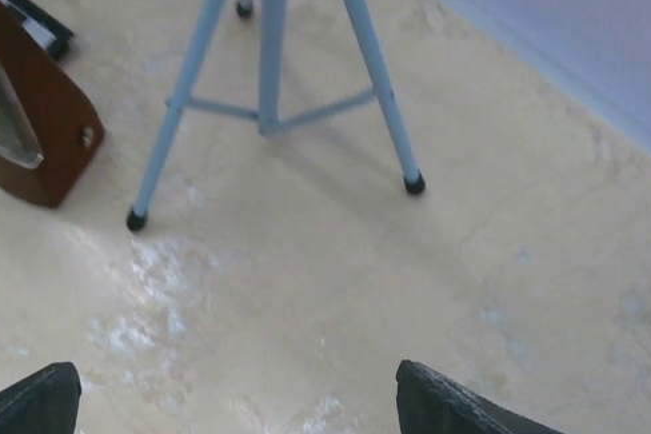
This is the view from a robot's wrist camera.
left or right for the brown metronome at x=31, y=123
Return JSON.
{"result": "left"}
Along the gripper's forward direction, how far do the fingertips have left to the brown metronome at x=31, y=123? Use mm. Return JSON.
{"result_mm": 364}
